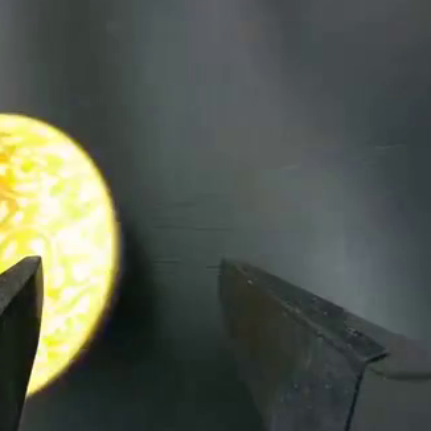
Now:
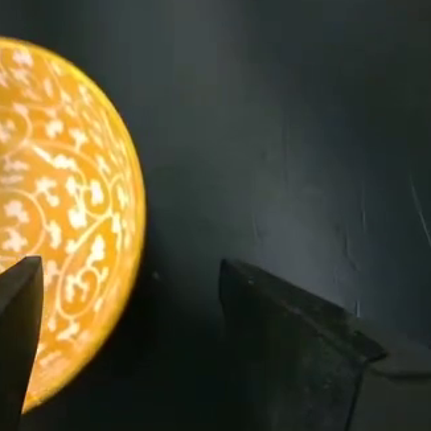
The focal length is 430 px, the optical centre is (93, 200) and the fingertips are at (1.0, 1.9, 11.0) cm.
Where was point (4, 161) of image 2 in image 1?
[41, 204]
